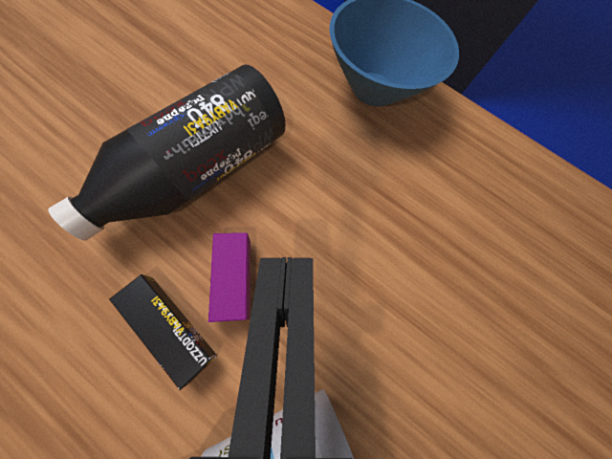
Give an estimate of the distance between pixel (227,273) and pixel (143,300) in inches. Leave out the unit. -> 2.4
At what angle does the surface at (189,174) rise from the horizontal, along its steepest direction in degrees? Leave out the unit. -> 65
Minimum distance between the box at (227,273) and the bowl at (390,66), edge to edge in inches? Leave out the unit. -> 6.6
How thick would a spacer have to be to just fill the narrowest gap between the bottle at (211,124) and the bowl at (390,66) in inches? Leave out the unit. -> 2.8
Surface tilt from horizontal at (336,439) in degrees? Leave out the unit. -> 23
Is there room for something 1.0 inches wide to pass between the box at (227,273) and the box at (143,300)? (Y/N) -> N
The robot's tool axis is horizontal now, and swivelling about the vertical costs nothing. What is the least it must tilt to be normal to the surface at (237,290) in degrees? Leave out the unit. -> 90
